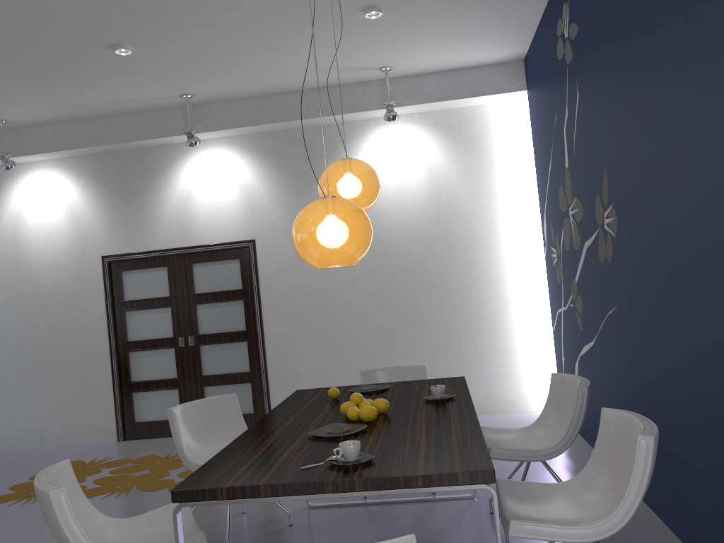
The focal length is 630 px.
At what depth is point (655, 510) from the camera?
3518mm

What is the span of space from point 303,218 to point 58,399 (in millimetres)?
5623

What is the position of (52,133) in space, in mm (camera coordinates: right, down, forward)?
(-3325, -1486, 6739)

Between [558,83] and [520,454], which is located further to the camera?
[558,83]

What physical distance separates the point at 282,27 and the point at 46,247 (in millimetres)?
3994

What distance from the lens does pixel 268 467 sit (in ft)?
7.77

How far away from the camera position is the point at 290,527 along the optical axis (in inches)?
152

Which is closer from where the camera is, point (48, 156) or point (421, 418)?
point (421, 418)

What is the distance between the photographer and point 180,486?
88.2 inches

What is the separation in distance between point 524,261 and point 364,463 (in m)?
4.56

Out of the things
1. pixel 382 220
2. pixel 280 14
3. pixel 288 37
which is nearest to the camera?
pixel 280 14

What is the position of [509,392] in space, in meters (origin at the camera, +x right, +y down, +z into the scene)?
(1.52, 1.25, 6.45)

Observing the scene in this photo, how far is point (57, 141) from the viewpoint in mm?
6732

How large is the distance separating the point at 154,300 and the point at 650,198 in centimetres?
538

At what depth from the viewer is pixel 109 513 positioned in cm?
447

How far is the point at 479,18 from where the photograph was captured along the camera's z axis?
16.7 ft

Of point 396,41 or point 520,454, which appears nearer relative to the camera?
point 520,454

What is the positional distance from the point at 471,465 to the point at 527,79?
15.9ft

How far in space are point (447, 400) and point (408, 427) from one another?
0.59 meters

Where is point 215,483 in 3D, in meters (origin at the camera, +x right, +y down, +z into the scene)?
(-0.52, 0.75, 2.23)

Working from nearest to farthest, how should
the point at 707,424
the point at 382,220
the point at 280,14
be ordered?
the point at 707,424 → the point at 280,14 → the point at 382,220

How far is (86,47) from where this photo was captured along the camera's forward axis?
4.88m

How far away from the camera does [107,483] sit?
526 cm
